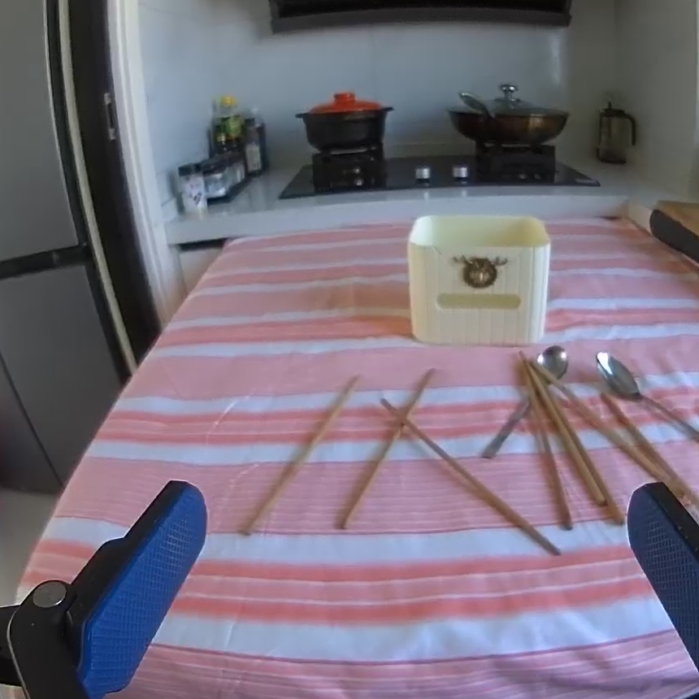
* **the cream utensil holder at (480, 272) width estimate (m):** 0.158
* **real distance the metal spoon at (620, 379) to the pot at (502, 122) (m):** 0.821
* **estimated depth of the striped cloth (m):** 0.286
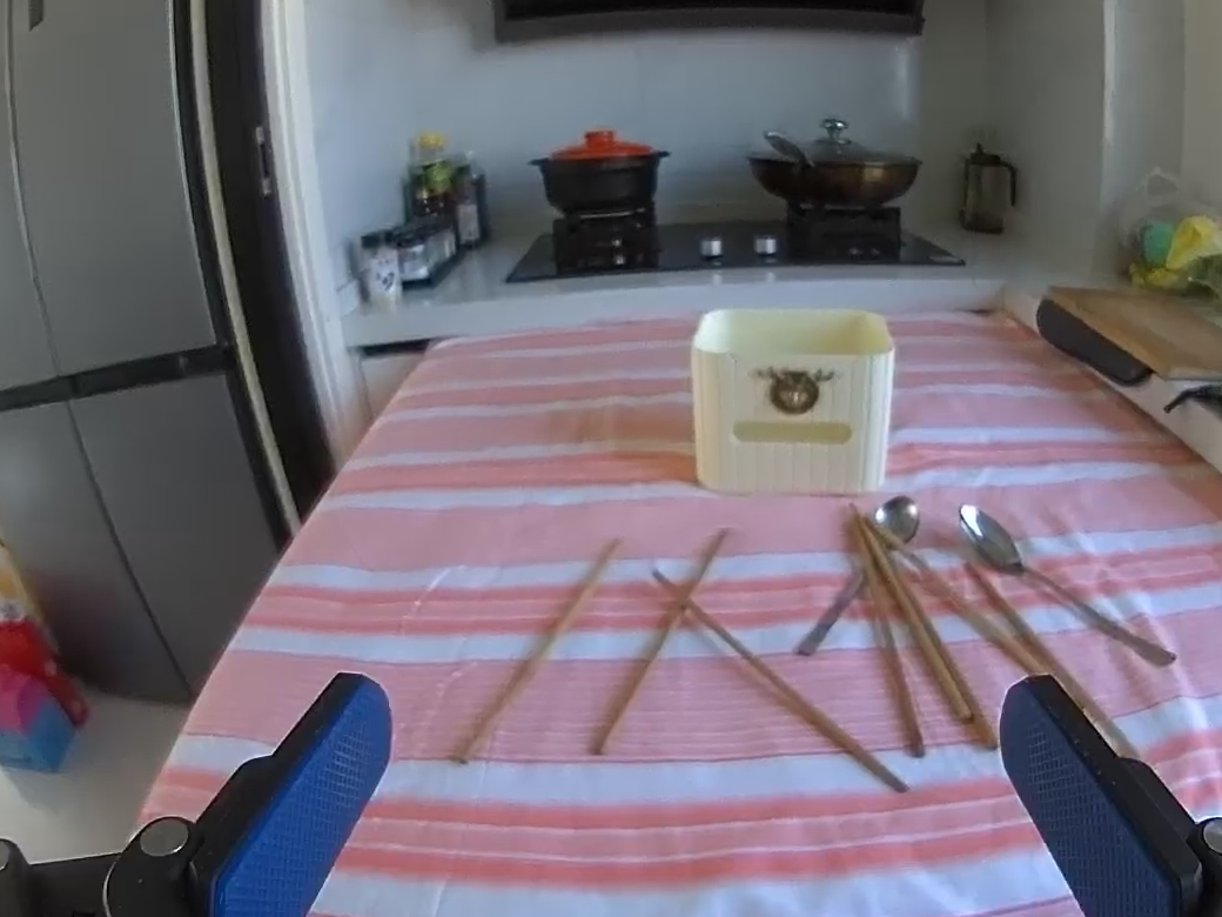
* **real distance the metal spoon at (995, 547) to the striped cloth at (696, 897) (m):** 0.336
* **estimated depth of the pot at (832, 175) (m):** 1.123
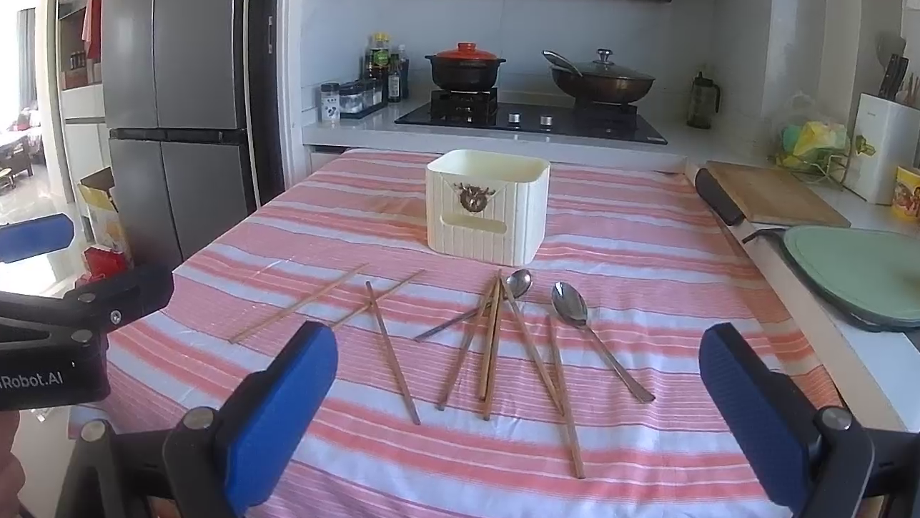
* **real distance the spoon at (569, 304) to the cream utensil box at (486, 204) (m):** 0.175
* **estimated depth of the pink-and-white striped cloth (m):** 0.267
